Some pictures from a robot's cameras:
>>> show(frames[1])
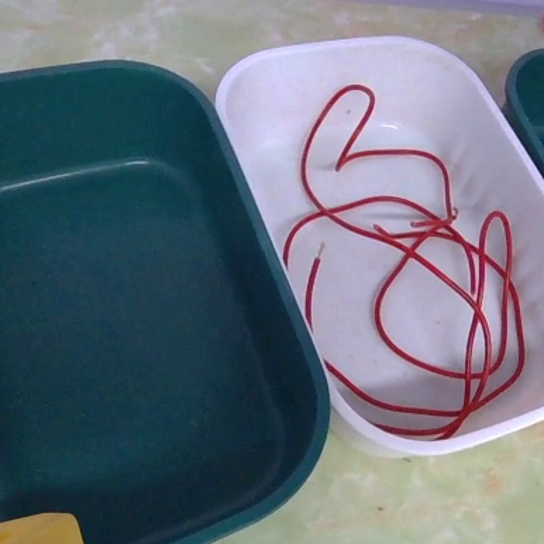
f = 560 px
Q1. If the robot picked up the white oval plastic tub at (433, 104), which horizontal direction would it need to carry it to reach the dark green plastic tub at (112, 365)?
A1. left

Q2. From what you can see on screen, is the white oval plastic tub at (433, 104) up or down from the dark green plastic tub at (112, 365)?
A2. up

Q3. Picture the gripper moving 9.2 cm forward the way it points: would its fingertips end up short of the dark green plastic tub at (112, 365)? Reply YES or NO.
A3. YES

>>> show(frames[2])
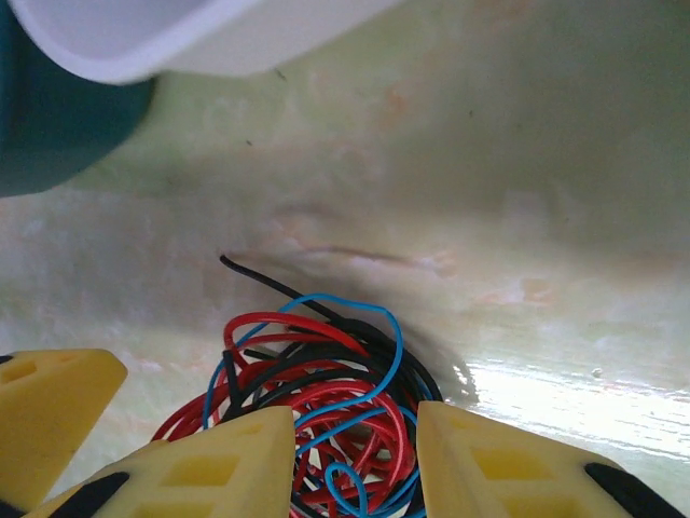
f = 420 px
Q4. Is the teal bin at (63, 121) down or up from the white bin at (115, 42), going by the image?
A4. down

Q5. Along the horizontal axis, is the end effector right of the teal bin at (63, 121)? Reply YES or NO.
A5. YES

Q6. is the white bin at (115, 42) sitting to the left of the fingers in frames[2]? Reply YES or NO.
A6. YES

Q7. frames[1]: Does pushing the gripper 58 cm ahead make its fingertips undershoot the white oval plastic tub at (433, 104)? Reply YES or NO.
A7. NO

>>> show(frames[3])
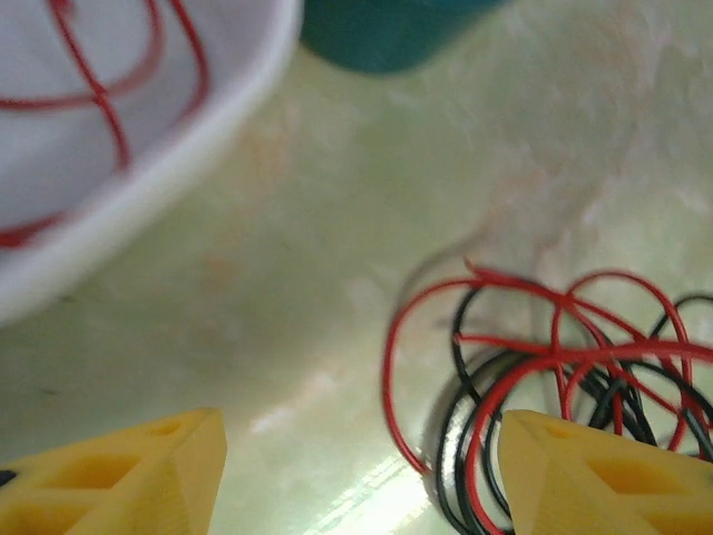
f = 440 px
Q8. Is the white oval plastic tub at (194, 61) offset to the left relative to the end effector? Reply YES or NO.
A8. YES

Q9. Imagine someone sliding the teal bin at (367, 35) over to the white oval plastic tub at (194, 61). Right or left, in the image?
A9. left

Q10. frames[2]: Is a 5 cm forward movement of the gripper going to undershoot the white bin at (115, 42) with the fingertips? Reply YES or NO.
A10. YES

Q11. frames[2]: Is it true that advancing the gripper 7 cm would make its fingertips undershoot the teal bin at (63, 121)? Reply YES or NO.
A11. YES

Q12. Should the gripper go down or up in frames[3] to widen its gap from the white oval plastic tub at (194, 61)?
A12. down

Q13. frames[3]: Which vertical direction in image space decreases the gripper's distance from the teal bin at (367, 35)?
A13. up

